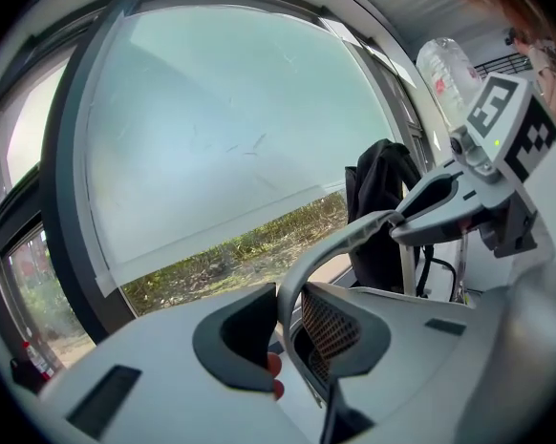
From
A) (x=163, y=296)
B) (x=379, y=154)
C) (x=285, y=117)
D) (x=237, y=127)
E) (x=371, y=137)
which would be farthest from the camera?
(x=163, y=296)

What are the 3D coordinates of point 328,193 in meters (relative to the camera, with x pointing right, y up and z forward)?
(0.180, 0.102, 0.493)

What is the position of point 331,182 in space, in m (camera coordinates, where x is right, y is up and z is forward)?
(0.200, 0.144, 0.501)

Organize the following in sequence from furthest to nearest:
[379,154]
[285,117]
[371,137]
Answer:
[371,137] > [285,117] > [379,154]

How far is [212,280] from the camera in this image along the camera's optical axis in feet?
4.490

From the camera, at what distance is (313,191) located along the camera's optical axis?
467mm

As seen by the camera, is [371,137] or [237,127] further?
[371,137]

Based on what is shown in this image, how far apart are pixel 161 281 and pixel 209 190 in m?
1.563

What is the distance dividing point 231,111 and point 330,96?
1.609ft

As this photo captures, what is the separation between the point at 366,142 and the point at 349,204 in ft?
1.517

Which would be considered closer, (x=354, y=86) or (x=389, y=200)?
(x=389, y=200)

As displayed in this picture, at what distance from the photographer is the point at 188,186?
1.052 ft

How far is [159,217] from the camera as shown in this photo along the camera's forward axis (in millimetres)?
295

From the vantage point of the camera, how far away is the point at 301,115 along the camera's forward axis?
1.474 ft

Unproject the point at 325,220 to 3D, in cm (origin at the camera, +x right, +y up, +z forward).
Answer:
(61.1, 2.1, 180.8)

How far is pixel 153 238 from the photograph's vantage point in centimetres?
28.9

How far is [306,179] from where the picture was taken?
45.4cm

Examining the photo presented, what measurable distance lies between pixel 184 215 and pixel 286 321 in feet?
1.091

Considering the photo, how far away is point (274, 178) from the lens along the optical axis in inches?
16.12

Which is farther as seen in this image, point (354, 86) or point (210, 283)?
point (210, 283)

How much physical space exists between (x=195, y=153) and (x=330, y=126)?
517mm

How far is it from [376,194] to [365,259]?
0.179 metres

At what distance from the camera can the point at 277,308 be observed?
0.101m
